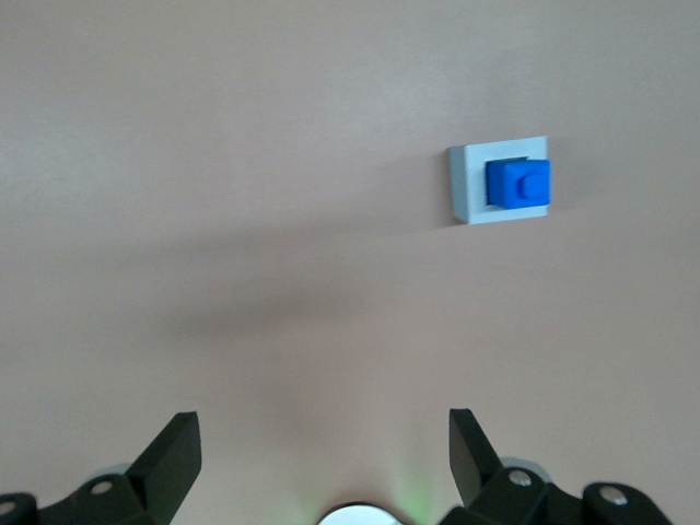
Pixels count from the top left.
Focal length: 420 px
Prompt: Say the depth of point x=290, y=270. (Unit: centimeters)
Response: 57.8 centimeters

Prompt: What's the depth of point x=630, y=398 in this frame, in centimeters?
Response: 63.2 centimeters

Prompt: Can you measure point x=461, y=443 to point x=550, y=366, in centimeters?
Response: 56.5 centimeters

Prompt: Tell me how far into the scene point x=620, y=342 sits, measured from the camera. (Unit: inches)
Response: 24.0 inches

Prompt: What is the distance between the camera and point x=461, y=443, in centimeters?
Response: 12.4 centimeters

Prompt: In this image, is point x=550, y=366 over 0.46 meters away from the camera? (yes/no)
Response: Yes

